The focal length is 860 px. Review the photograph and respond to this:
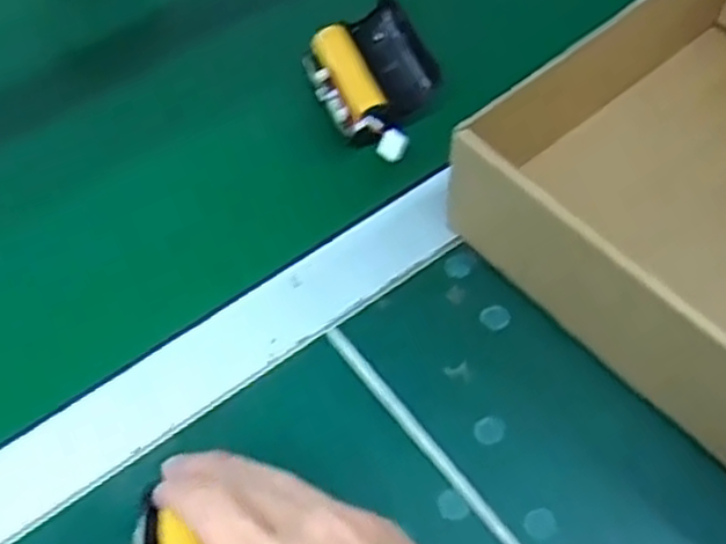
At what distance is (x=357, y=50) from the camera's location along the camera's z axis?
1.651 ft

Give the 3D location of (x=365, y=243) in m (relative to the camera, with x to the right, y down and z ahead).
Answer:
(0.001, -0.015, 0.451)

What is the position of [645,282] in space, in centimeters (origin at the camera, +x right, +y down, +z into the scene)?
(11.5, 0.4, 35.3)

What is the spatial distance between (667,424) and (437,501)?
0.366ft

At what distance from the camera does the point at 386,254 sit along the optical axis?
0.45m

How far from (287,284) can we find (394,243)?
0.199 ft

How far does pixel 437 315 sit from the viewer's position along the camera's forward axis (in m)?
0.43

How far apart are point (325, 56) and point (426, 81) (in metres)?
0.07

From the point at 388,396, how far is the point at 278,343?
0.200 feet

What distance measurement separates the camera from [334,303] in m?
0.44

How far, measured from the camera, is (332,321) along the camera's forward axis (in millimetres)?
435

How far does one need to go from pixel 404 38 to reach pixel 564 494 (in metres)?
0.26

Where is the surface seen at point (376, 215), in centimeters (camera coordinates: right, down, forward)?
(0.7, -3.0, 45.3)

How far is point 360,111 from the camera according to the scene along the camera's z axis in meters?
0.49

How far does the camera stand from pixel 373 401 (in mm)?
415

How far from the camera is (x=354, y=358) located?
0.42 m

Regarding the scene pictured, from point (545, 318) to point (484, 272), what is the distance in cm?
3.9

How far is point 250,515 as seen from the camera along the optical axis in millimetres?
300
